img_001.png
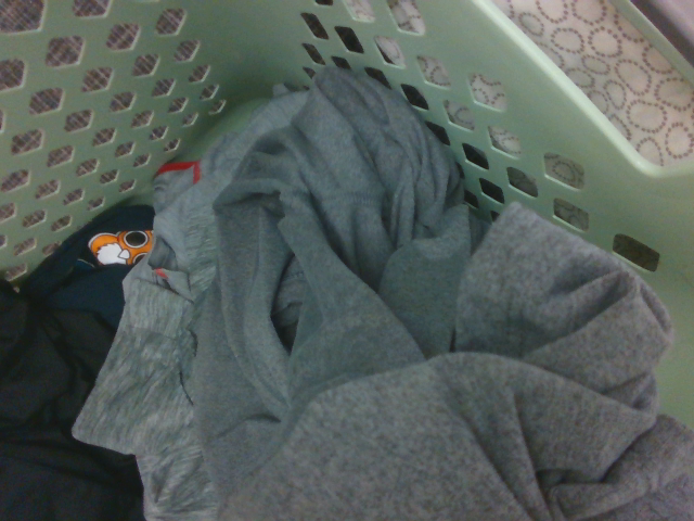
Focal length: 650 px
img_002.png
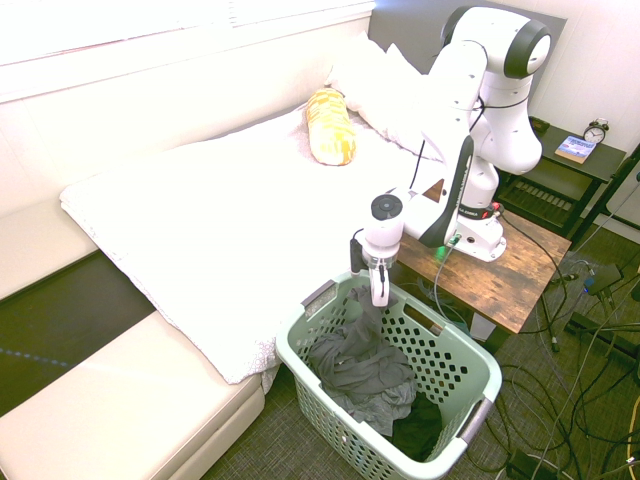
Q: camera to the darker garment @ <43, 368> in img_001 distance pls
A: 20.6 inches.
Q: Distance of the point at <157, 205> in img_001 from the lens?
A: 21.1 inches.
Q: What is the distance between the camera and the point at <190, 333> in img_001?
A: 20.0 inches.
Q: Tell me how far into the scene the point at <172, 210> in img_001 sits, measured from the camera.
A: 20.4 inches.
